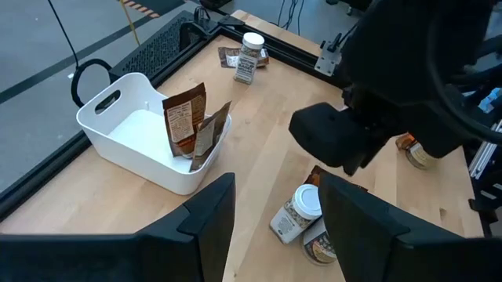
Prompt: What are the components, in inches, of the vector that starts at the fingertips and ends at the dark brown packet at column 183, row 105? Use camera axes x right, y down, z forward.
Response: (-4.2, -2.9, 9.7)

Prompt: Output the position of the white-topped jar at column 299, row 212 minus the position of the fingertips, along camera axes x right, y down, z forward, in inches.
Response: (1.9, 2.7, 8.2)

